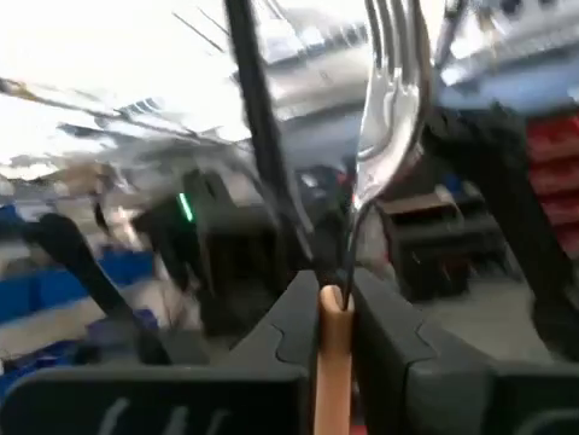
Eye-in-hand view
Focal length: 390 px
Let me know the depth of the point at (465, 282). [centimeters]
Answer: about 401.5 cm
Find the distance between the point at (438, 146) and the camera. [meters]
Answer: about 0.444 m
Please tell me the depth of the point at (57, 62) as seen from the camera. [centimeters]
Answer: about 327.4 cm
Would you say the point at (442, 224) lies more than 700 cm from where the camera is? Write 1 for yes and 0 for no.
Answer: 0
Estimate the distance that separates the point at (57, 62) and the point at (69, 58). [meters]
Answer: about 0.105 m
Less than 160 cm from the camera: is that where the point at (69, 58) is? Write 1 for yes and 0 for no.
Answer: 0
